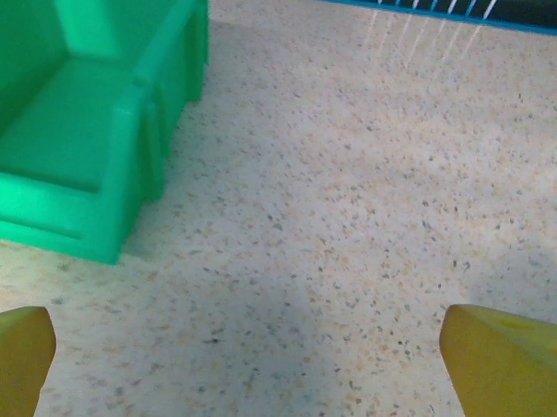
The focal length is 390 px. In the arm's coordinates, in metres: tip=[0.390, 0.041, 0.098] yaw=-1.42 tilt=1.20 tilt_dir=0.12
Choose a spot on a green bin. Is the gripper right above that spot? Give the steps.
Green bin: pixel (134, 138)
Going straight down, the gripper lands at: (230, 410)
Error right in the picture ≈ -0.043 m
Error up in the picture ≈ 0.081 m
Picture right, in the arm's axes = (cos(yaw), sin(yaw)) = (cos(-1.42), sin(-1.42)) = (0.150, -0.989)
Picture up, in the arm's axes = (-sin(yaw), cos(yaw)) = (0.989, 0.150)
Move = error right × picture right + error up × picture up = -0.043 × (0.150, -0.989) + 0.081 × (0.989, 0.150) = (0.074, 0.055) m
Target = tip + move = (0.390, 0.041) + (0.074, 0.055) = (0.464, 0.096) m
Length of the move = √(0.074² + 0.055²) = 0.092 m
Lined up (within 0.02 m)? 0.092 ≥ 0.02, so no
